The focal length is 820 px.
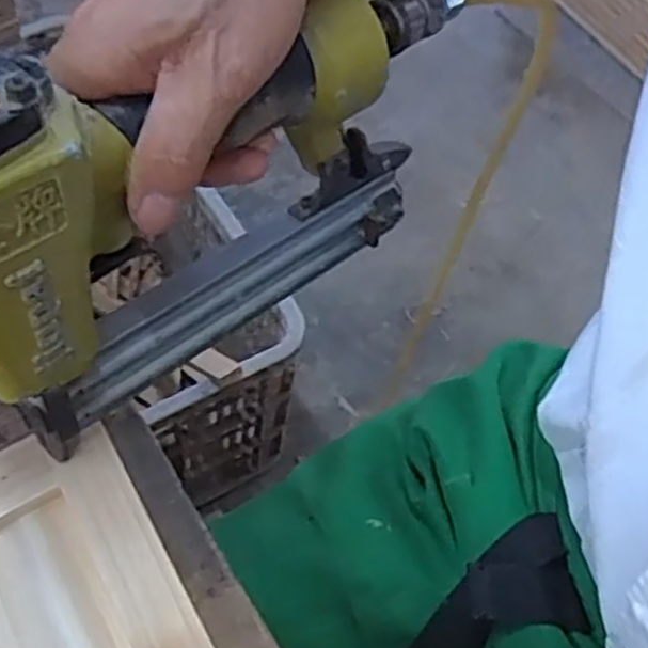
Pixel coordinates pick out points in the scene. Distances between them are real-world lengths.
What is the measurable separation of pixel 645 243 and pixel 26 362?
205mm

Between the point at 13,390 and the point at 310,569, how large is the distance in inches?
7.67

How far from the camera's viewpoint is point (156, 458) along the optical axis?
0.36m

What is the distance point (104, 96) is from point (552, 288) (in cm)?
115.9

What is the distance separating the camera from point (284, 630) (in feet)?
1.27

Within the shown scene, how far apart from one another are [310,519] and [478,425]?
0.328ft

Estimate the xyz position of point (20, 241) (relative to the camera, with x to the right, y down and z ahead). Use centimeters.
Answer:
(-8.7, -2.4, 22.9)

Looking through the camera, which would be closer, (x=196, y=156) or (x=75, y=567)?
(x=196, y=156)

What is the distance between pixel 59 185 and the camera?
229mm

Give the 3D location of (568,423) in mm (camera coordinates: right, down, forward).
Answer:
(104, 42, 359)

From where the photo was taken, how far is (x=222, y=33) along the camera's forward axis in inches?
9.84

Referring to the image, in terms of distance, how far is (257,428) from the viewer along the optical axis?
0.98m

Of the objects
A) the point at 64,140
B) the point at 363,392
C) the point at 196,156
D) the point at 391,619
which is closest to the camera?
the point at 64,140

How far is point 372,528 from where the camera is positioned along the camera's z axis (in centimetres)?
41.4

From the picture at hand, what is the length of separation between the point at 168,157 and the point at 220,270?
0.10 meters

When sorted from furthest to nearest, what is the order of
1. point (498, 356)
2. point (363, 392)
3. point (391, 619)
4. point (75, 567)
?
point (363, 392)
point (498, 356)
point (391, 619)
point (75, 567)

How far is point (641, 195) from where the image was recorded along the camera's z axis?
0.28m

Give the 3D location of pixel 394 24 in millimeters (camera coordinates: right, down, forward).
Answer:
(29, -123, 339)

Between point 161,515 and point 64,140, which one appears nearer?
point 64,140

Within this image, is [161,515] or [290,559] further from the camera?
[290,559]

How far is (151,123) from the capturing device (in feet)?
0.84

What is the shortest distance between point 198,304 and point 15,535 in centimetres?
12.0

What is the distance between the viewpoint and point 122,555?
32.0 cm
